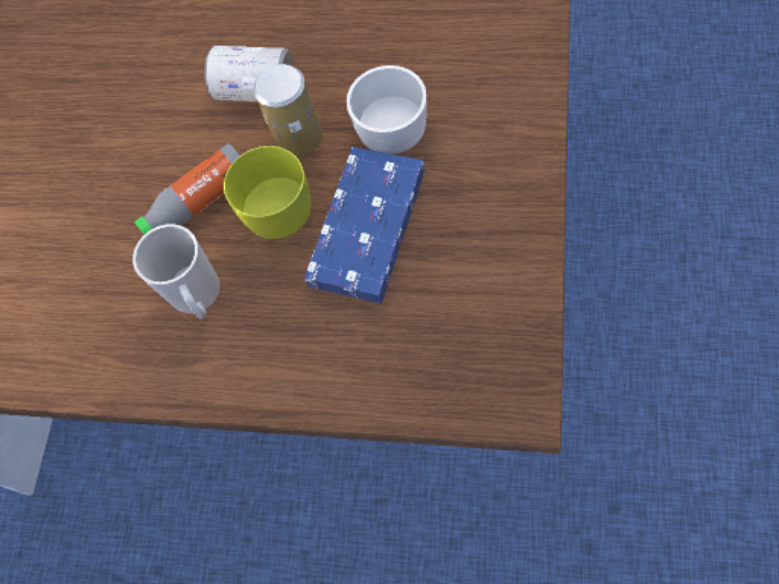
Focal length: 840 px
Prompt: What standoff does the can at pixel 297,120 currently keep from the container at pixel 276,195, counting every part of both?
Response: 2.9 cm

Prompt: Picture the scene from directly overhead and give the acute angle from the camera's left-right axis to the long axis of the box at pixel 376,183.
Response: 73 deg

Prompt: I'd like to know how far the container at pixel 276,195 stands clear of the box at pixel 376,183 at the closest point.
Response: 2.9 cm

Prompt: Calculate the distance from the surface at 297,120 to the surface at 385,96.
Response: 15.1 cm

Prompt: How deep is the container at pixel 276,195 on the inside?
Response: 6.7 cm

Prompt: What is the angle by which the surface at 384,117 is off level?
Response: 0 deg

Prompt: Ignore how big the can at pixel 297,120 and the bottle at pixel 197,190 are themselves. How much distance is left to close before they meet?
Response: 5.3 cm

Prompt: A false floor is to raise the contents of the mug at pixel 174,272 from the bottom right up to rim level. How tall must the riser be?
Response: 9.8 cm

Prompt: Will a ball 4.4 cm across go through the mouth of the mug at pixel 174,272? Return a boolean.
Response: True

